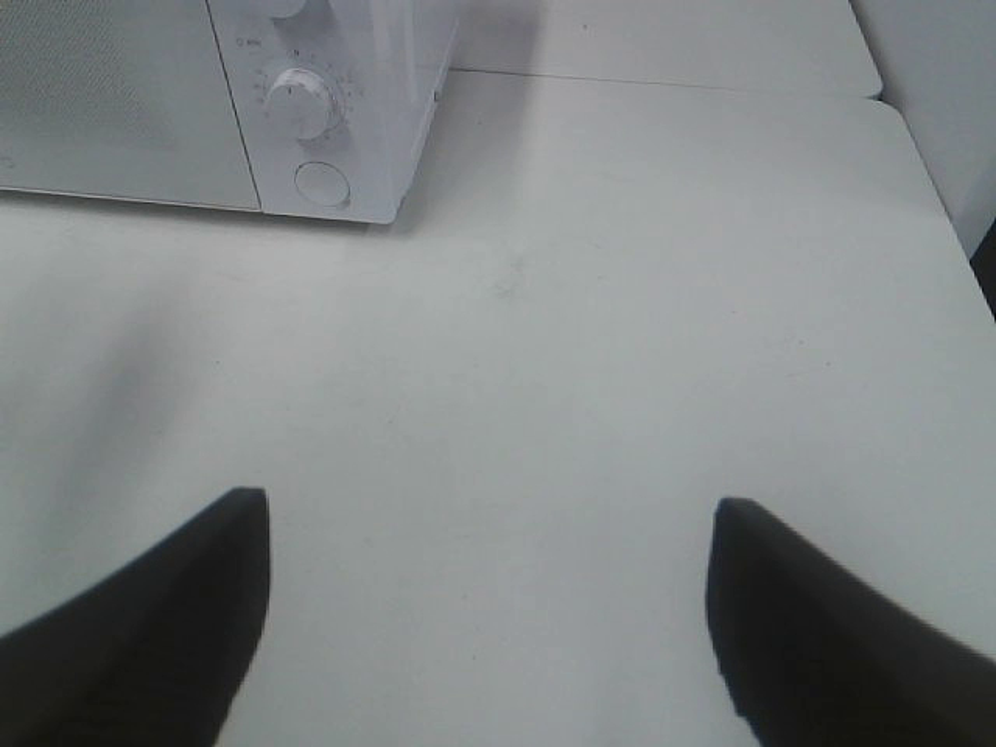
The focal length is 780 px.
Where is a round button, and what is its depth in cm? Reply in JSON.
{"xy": [322, 185], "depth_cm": 51.2}
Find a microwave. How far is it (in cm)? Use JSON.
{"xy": [282, 108], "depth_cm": 45.5}
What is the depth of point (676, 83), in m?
0.677
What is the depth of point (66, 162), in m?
0.522
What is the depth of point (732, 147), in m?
0.613
